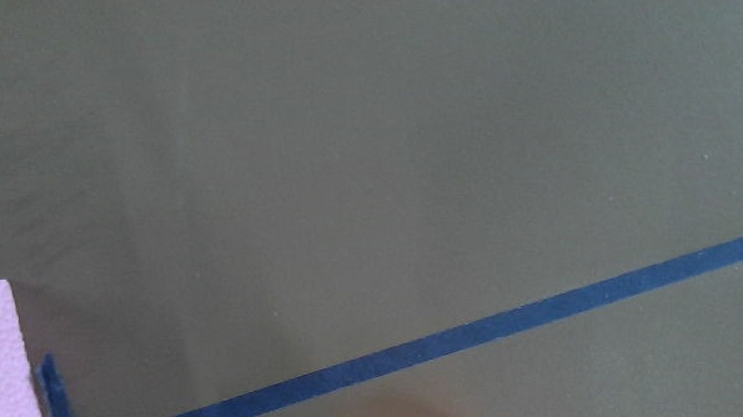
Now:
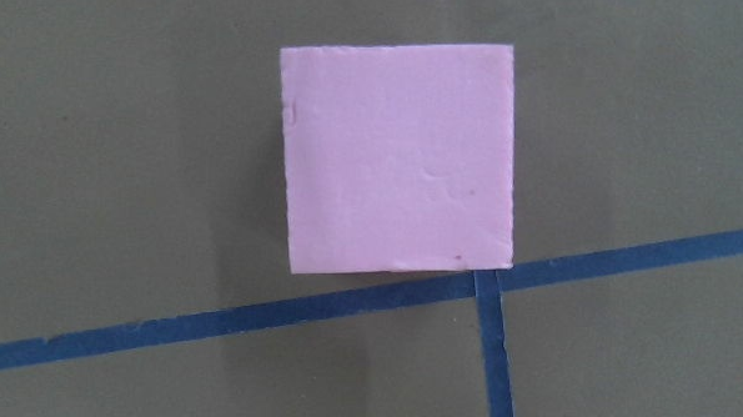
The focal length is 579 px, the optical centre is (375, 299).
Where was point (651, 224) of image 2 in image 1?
[238, 375]
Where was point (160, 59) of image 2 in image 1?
out of view
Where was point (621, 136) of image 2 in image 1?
[185, 296]
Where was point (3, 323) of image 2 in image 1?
out of view
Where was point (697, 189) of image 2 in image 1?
[278, 333]
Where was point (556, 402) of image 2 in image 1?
out of view
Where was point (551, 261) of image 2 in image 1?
out of view
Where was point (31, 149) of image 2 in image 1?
out of view
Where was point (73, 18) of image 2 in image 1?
out of view
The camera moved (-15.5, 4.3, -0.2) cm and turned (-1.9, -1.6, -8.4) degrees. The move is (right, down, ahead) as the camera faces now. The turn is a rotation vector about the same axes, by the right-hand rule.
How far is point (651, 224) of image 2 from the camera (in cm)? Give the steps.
In image 1: (238, 375)
Lens distortion: small
With the camera's turn undone = (238, 375) rotated by (1.9, 1.6, 8.4) degrees = (247, 336)
Shift in x = 247 − 651 = -404 px
Pixels from centre = 247 − 375 = -128 px
Depth = (focal length × move right − pixels from centre × move ahead) ÷ shift = (579 × (-15.5) − (-128) × (-0.2)) ÷ (-404) = (-8974.5 − 25.6) ÷ (-404) = -9000.1 ÷ (-404) = 22.3 cm
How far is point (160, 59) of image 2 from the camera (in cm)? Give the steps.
In image 1: out of view, so can't triangulate
Depth ≈ 20.5 cm
